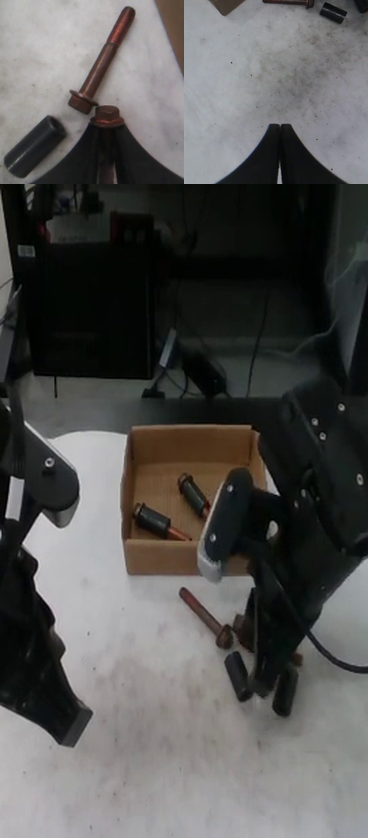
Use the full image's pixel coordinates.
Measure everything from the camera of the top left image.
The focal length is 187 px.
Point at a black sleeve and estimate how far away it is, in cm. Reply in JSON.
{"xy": [35, 146], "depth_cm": 11.0}
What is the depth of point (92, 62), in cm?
12.8
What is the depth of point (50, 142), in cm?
11.3
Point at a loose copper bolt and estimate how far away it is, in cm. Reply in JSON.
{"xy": [99, 68], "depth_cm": 11.8}
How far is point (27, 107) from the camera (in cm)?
12.3
